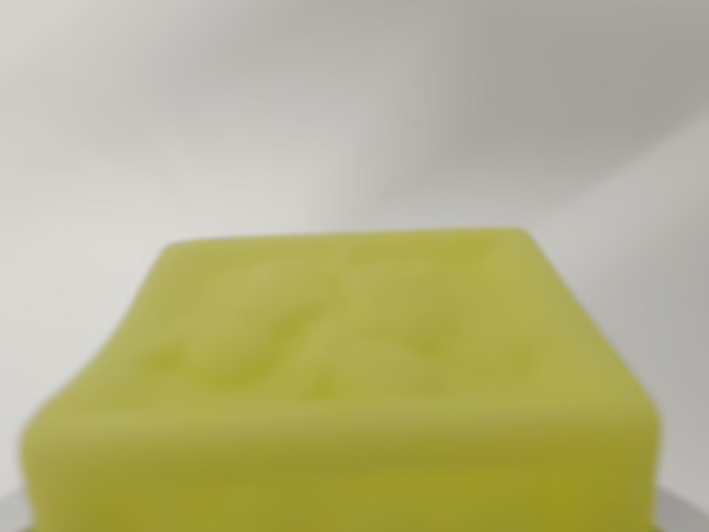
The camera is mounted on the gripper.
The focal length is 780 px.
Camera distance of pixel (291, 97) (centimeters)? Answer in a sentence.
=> The range from the camera to pixel (291, 97) is 21.6 cm.
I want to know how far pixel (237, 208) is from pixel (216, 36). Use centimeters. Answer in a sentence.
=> The segment joining pixel (237, 208) and pixel (216, 36) has a length of 4.9 cm.
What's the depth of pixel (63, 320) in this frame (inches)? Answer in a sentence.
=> Relative to the camera, pixel (63, 320) sits at a depth of 9.5 in.
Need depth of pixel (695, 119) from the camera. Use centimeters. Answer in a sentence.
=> Looking through the camera, pixel (695, 119) is about 21.7 cm away.
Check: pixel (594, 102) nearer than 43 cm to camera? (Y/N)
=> Y.
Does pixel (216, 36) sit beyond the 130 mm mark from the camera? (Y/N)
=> Y.
